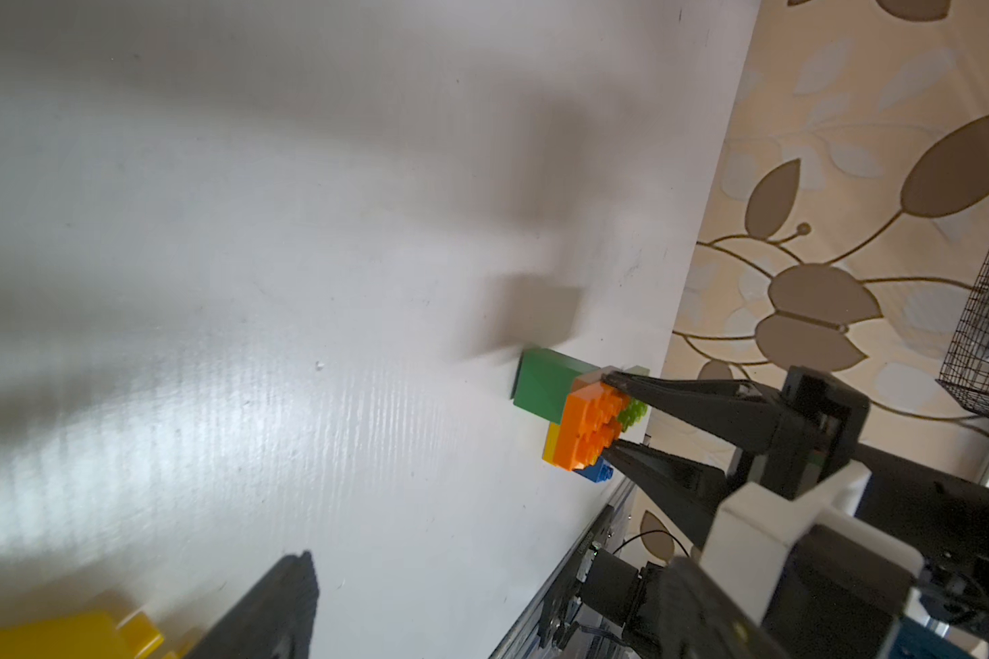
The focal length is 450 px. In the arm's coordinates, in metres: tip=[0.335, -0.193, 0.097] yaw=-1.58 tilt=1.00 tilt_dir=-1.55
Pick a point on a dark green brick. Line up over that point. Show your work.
Dark green brick: at (543, 386)
Where the gripper would land: (260, 436)
Gap right in the image ~ 0.154 m
Gap up in the image ~ -0.060 m (as if seen from straight overhead; perspective puts the point's pixel above the landing spot)
Image right, in the arm's axes = (cos(yaw), sin(yaw)) = (cos(-1.58), sin(-1.58)) = (-0.009, -1.000)
Image up, in the arm's axes = (-sin(yaw), cos(yaw)) = (1.000, -0.009)
Move = gap right * image right + gap up * image up = 0.154 * (-0.009, -1.000) + (-0.060) * (1.000, -0.009) = (-0.061, -0.153) m
New position = tip + move = (0.335, -0.193) + (-0.061, -0.153) = (0.274, -0.346) m
Distance to move = sqrt((-0.061)**2 + (-0.153)**2) = 0.165 m
Lined up before moving (within 0.02 m)? 0.165 >= 0.02, so no
